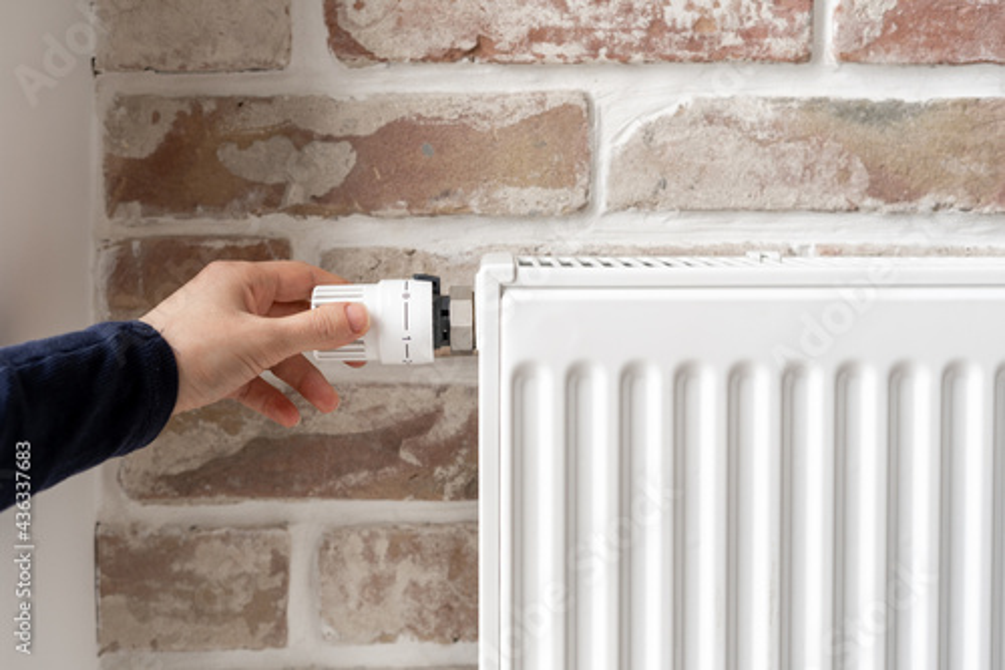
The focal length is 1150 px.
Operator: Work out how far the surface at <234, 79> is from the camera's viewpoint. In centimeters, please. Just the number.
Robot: 61.6
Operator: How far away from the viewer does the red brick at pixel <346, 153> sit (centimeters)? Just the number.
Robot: 61.8
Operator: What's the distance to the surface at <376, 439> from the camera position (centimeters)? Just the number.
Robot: 63.2
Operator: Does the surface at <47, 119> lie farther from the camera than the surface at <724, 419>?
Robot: Yes.
